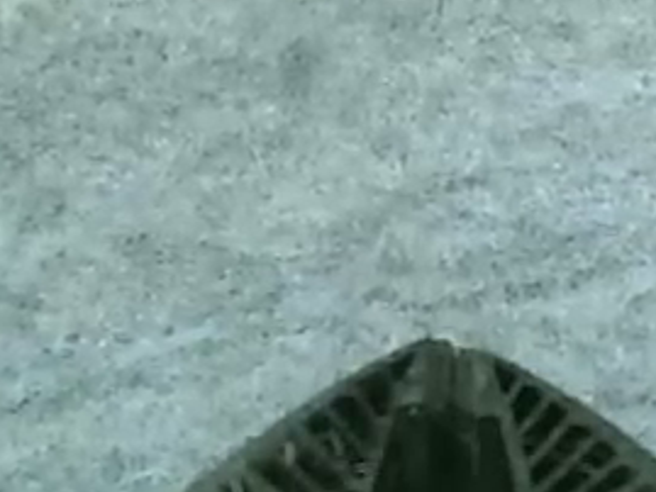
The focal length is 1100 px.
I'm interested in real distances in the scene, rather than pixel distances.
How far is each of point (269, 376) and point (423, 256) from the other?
32 millimetres

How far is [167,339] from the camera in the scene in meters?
0.19

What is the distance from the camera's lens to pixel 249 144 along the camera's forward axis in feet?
0.66

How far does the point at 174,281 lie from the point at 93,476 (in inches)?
1.29

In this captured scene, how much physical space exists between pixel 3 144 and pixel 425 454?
0.12m

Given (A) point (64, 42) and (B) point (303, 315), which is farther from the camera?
(A) point (64, 42)

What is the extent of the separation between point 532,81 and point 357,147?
34mm

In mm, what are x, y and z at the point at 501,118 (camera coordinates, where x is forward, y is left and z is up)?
(194, -30, 23)

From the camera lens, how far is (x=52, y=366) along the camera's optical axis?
0.19 m

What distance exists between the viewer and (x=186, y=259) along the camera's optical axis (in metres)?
0.20

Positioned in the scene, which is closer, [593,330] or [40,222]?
[593,330]

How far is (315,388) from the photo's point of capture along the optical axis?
184 millimetres

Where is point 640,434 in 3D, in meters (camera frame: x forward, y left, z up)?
(0.172, -0.049, -0.030)

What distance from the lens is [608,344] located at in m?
0.18

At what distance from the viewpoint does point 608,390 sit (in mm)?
174

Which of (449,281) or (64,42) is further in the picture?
(64,42)

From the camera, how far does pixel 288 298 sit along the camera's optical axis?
18.9 cm

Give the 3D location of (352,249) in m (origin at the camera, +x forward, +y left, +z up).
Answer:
(0.190, -0.004, -0.001)

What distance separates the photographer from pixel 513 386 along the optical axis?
0.12m

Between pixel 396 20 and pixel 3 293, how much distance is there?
8.2 cm

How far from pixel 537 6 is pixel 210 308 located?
8.0 centimetres
